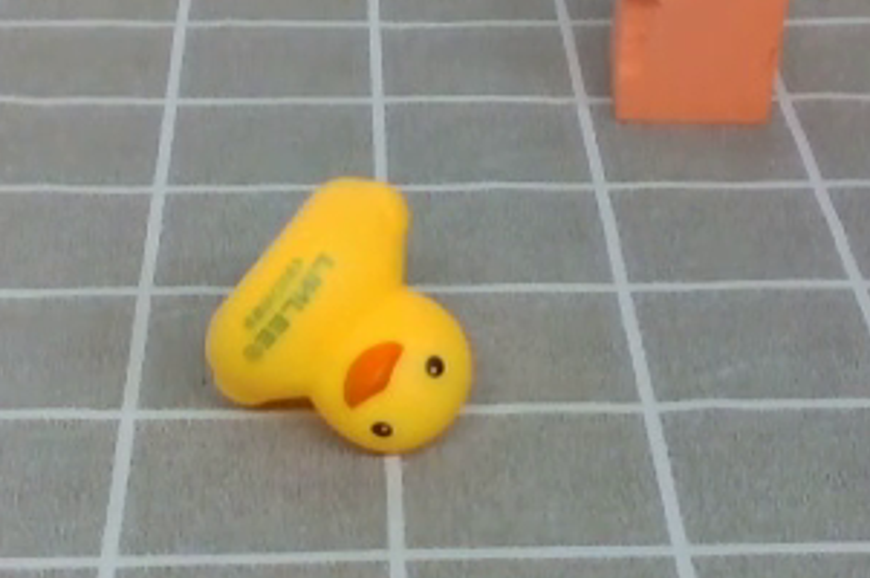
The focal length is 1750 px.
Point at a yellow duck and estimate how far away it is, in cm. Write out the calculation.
Position in the image: (322, 325)
Opposite edges: (265, 255), (459, 415)
Apparent size = √((459 - 265)² + (415 - 255)²) = 251 px
True size ≈ 4.5 cm
Distance = focal length · true size / apparent size = 1750 · 4.5 / 251 = 31.4 cm
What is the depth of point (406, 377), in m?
0.311
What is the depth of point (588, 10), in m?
0.456
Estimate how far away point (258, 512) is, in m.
0.309
